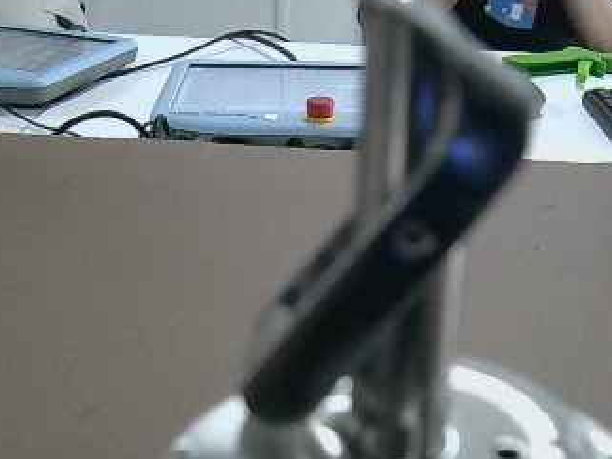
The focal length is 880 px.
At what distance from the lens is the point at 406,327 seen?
12.8 centimetres

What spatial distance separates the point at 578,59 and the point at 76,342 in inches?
37.72

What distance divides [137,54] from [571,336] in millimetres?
903

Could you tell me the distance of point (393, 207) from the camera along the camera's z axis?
0.122m

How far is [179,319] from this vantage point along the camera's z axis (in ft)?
1.383

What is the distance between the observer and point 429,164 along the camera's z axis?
4.75 inches

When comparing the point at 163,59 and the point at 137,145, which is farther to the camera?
the point at 163,59

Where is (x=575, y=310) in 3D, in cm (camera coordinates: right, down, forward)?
(13.6, 4.1, 44.0)

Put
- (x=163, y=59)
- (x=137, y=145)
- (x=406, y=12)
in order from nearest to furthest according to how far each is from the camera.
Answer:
(x=406, y=12) < (x=137, y=145) < (x=163, y=59)

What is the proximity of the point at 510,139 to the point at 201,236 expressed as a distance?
1.299 ft

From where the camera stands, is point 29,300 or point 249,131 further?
point 249,131

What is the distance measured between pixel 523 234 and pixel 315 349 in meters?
0.409

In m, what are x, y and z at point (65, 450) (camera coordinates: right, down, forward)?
(-0.093, 0.085, 0.334)

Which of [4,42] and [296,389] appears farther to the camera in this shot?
[4,42]

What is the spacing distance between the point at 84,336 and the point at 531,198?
0.303 m

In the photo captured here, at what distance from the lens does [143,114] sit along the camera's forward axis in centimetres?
98.0

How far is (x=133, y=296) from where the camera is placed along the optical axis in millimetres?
441

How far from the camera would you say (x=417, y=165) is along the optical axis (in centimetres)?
12.4

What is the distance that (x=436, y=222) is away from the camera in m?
0.121

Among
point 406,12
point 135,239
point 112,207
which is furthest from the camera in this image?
point 112,207

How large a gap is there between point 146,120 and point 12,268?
0.522 metres

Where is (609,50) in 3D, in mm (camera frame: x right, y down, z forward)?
(552, -325, 1622)

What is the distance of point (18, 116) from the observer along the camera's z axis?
3.177 ft
